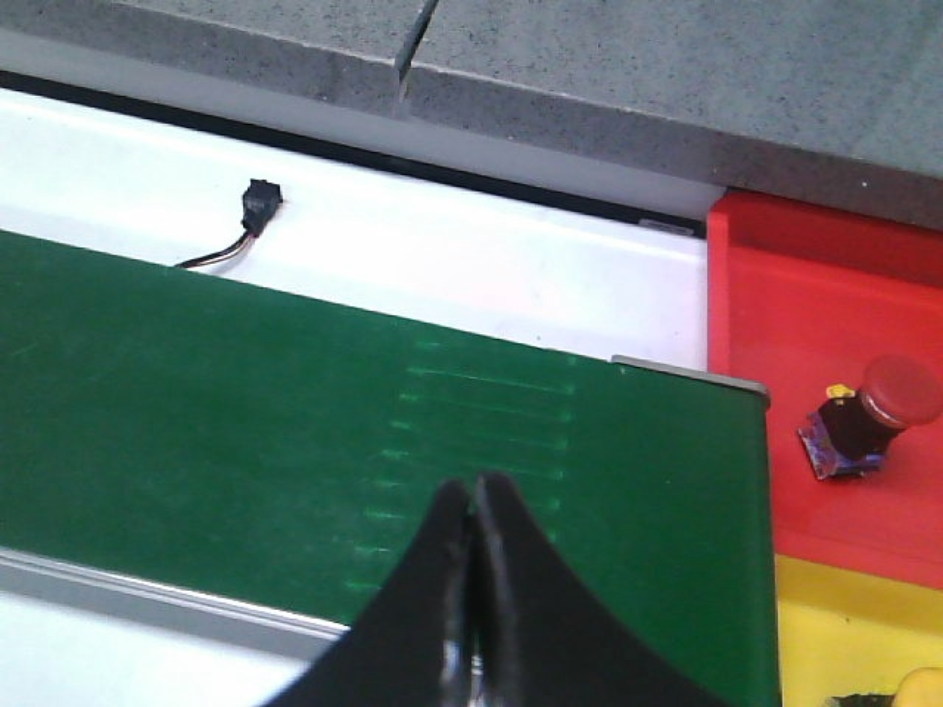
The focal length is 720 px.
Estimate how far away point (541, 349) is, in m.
0.356
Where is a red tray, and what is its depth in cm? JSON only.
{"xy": [819, 290], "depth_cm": 48.9}
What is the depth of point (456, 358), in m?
0.348
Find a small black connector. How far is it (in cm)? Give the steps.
Position in the image: (263, 195)
Edges: (241, 196), (273, 215)
Size in pixels = sqrt((273 - 241)^2 + (215 - 196)^2) = 37 px
Actual size ≈ 2.3 cm
Distance = focal length * actual size / size in pixels = 720 * 2.3 / 37 = 44.8 cm
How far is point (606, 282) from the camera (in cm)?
47.9
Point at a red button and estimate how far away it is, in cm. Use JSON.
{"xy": [902, 386], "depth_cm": 35.2}
